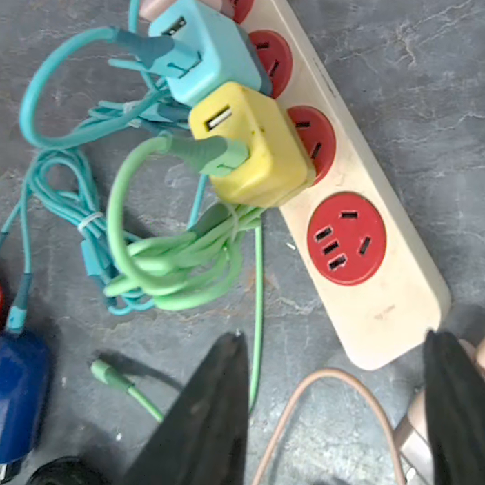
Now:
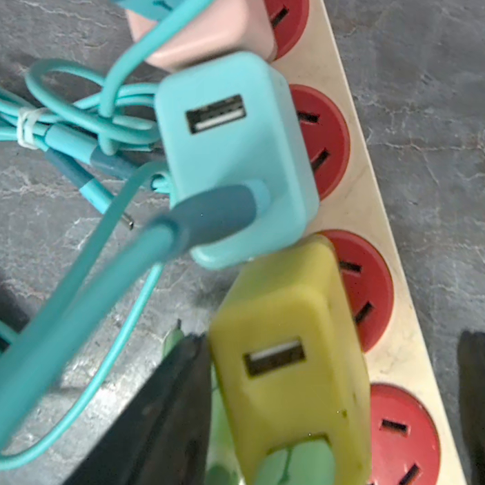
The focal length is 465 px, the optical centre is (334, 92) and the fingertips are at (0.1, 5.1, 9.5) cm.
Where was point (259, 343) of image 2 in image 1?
[211, 114]
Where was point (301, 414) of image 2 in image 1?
[227, 143]
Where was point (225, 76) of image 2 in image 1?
[175, 10]
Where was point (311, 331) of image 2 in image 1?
[232, 100]
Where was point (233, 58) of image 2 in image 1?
[179, 0]
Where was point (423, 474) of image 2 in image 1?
[375, 242]
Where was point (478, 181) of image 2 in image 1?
[403, 61]
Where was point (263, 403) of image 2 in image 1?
[214, 140]
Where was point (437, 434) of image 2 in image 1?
[380, 215]
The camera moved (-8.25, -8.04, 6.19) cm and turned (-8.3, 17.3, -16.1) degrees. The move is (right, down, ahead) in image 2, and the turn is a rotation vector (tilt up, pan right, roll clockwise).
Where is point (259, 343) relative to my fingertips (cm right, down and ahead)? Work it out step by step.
Match in image 1: (211, 114)
Lens distortion: small
Without the rotation = (211, 114) rotated by (8.3, -17.3, 16.1) degrees = (50, -17)
Disparity in y = -17 - 343 = -360 px
Pixels from centre = -17 - 92 = -109 px
Depth = (focal length * move down - pixels from centre * move ahead) / disparity = (465 * (-8.04) - (-109) * 6.19) / (-360) = (-3738.6 - (-674.71)) / (-360) = -3063.89 / (-360) = 8.5 cm
Right of the camera ≈ -1.4 cm
Down from the camera ≈ 4.3 cm
From the fingertips = (right, down, depth) - fingertips = (-1.4, 4.3, 8.5) - (0.1, 5.1, 9.5) = (-1.5, -0.8, -1.0) cm
Between the fingers? maybe
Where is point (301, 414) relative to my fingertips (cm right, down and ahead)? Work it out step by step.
Match in image 1: (227, 143)
Lens distortion: small
Without the rotation = (227, 143) rotated by (8.3, -17.3, 16.1) degrees = (63, 21)
Disparity in y = 21 - 414 = -393 px
Pixels from centre = 21 - 92 = -71 px
Depth = (focal length * move down - pixels from centre * move ahead) / disparity = (465 * (-8.04) - (-71) * 6.19) / (-393) = (-3738.6 - (-439.49)) / (-393) = -3299.11 / (-393) = 8.4 cm
Right of the camera ≈ -0.6 cm
Down from the camera ≈ 5.4 cm
From the fingertips = (right, down, depth) - fingertips = (-0.6, 5.4, 8.4) - (0.1, 5.1, 9.5) = (-0.7, 0.3, -1.1) cm
Between the fingers? yes
